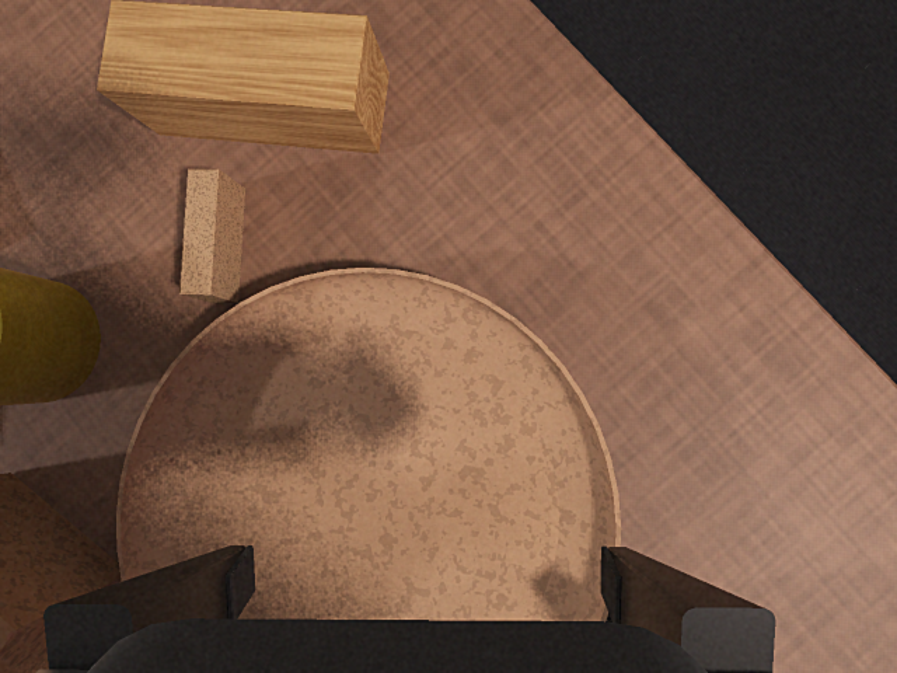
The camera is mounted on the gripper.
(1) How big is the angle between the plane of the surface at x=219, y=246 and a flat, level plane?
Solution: 88 degrees
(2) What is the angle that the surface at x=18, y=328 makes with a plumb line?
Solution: 0 degrees
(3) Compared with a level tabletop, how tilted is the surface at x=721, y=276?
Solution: 0 degrees
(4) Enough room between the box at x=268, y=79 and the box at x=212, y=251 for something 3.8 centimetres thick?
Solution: No
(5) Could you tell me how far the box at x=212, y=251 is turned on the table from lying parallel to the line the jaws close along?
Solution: 88 degrees
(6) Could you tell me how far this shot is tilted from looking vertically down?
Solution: 7 degrees
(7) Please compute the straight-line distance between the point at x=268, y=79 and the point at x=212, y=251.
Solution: 7.0 centimetres
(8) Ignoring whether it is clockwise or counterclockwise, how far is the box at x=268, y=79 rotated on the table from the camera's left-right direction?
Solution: 7 degrees
